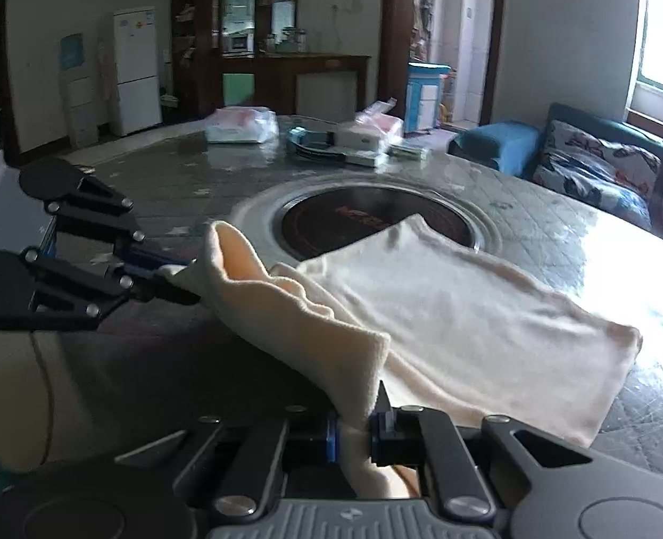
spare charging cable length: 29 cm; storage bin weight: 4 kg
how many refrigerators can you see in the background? just one
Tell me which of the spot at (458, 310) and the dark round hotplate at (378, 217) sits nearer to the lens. The spot at (458, 310).
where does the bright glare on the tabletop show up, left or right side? the glare is on the right side of the tabletop.
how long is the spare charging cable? 29 cm
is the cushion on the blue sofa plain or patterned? patterned
